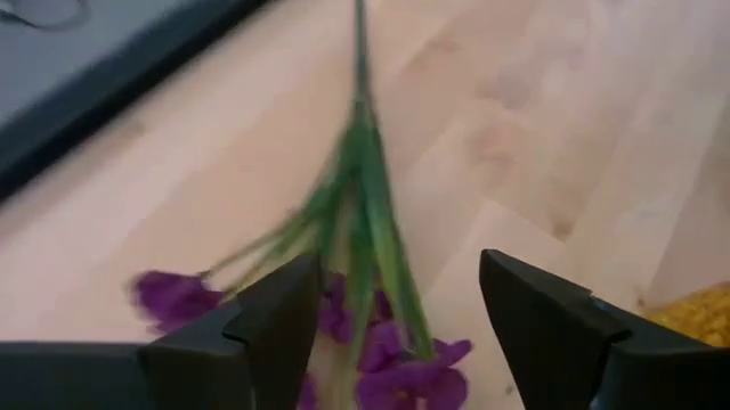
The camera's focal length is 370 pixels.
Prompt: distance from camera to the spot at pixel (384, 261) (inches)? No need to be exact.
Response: 7 inches, roughly.

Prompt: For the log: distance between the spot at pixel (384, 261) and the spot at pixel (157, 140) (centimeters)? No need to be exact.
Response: The distance is about 16 centimeters.

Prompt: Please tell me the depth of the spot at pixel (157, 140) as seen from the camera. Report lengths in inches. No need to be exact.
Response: Looks like 9 inches.

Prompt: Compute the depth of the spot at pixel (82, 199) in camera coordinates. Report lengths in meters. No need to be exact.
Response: About 0.20 meters from the camera.

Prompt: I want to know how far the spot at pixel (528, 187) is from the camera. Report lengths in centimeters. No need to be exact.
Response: Roughly 22 centimeters from the viewpoint.

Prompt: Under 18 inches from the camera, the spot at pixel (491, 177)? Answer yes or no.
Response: Yes.

